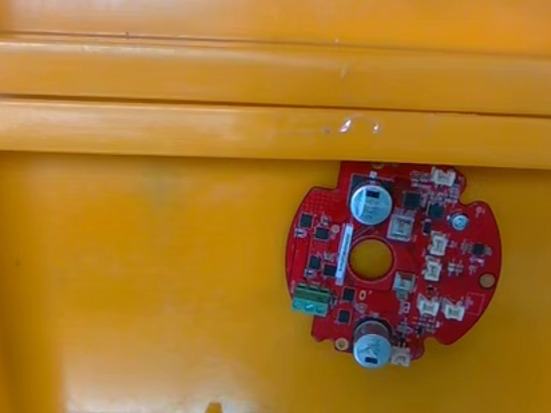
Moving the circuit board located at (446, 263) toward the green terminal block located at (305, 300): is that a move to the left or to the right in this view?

left

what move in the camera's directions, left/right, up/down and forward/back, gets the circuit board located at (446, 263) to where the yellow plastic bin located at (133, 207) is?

left 13.3 cm; up 2.4 cm; forward 0.6 cm

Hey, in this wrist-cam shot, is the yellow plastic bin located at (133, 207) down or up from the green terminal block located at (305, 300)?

up

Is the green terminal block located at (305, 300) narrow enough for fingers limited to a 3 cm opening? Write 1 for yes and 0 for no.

1

